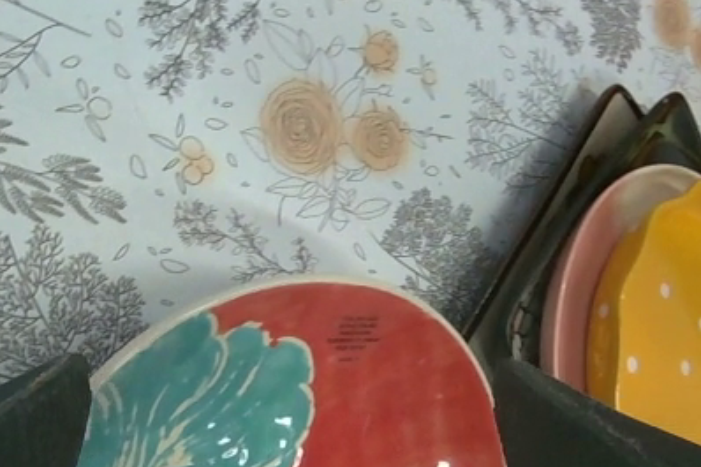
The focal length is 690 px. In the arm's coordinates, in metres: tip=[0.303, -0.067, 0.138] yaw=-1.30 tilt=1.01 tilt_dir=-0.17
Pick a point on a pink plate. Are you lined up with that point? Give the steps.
Pink plate: pixel (578, 295)
Going straight down, the gripper lands at: (178, 354)
Gap right in the image ≈ 0.207 m
Gap up in the image ≈ 0.017 m
Image right, in the arm's axes = (cos(yaw), sin(yaw)) = (cos(-1.30), sin(-1.30)) = (0.267, -0.964)
Image up, in the arm's axes = (-sin(yaw), cos(yaw)) = (0.964, 0.267)
Move = gap right × image right + gap up × image up = 0.207 × (0.267, -0.964) + 0.017 × (0.964, 0.267) = (0.072, -0.195) m
New position = tip + move = (0.303, -0.067) + (0.072, -0.195) = (0.375, -0.262) m
Length of the move = √(0.072² + (-0.195)²) = 0.208 m
Lined up (within 0.02 m)? 0.208 ≥ 0.02, so no
